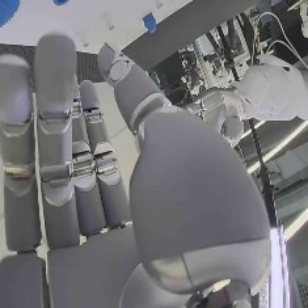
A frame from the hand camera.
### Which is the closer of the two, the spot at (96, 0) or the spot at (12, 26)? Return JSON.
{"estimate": "spot at (12, 26)"}

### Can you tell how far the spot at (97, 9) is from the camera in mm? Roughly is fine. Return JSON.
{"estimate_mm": 181}

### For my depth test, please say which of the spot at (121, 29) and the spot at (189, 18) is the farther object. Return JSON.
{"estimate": "spot at (189, 18)"}

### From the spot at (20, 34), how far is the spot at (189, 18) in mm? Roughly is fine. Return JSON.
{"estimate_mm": 386}

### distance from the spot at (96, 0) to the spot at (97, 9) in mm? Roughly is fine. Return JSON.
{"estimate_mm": 18}

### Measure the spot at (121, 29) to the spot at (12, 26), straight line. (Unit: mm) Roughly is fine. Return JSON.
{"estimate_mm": 188}

